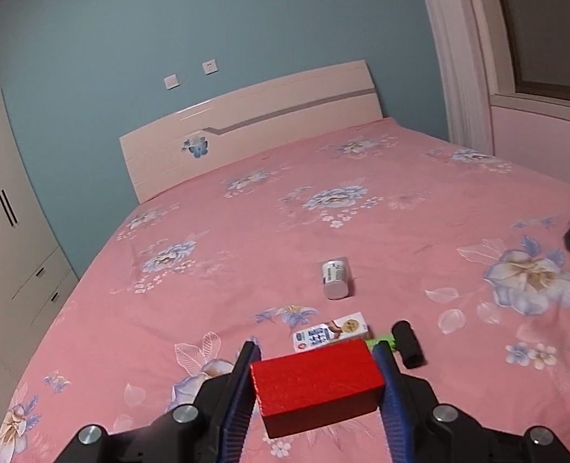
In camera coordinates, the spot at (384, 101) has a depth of 2.184 meters.
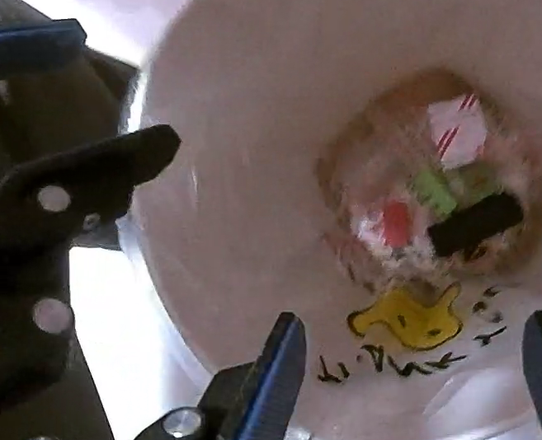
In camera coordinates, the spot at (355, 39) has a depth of 0.329 meters.
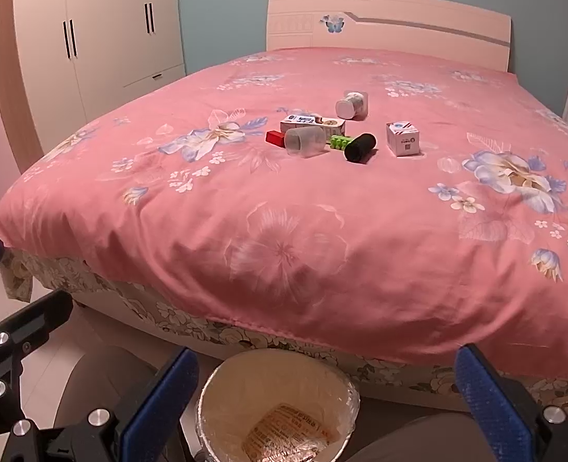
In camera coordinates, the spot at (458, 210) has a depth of 0.369 meters.
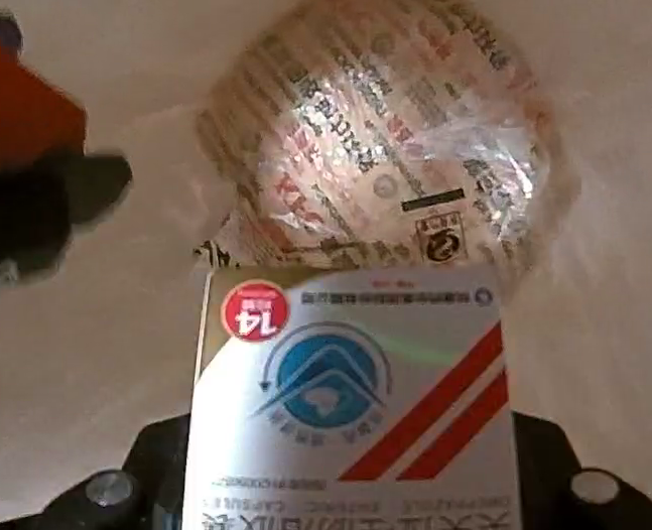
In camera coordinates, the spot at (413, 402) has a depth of 0.079 meters.
